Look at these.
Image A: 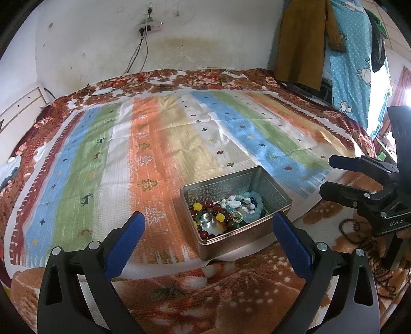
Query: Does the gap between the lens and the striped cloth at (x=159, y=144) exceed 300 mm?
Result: yep
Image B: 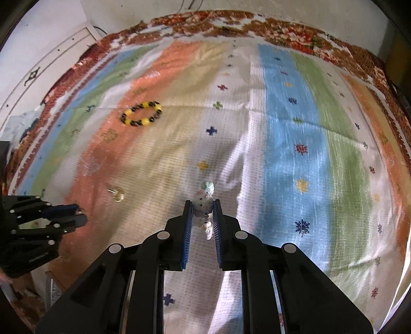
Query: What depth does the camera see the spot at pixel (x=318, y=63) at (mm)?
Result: 361 mm
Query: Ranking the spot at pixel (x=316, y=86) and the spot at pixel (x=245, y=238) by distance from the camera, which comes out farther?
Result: the spot at pixel (x=316, y=86)
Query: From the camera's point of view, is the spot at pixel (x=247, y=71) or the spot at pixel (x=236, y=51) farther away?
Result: the spot at pixel (x=236, y=51)
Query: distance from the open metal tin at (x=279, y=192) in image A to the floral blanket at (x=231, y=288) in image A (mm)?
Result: 162 mm
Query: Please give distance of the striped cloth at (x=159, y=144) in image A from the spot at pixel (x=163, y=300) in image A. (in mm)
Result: 383 mm
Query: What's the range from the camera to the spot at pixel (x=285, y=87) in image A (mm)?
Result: 1075 mm
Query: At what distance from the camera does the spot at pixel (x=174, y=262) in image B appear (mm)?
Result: 60 mm
